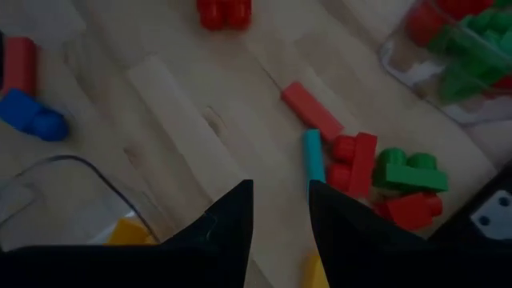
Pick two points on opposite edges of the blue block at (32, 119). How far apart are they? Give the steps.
Actual span: about 3.1 cm
Opposite edges: (25, 132), (41, 105)
Span in the image = sqrt((41 - 25)^2 + (132 - 105)^2) = 31 px
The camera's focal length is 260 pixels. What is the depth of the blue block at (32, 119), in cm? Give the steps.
Depth = focal length * actual span / span in the image = 260 * 3.1 / 31 = 26.0 cm
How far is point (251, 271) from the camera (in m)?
0.264
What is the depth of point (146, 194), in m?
0.277
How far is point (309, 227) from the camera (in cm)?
27.5
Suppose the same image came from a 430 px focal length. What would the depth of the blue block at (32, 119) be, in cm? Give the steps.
Depth = focal length * actual span / span in the image = 430 * 3.1 / 31 = 43.0 cm
